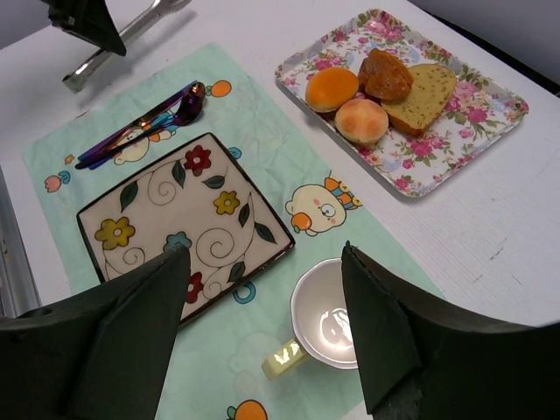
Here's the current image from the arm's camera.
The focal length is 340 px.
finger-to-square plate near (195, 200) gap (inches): 12.2
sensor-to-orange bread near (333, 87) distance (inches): 17.5
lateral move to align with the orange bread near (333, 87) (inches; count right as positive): 2.9
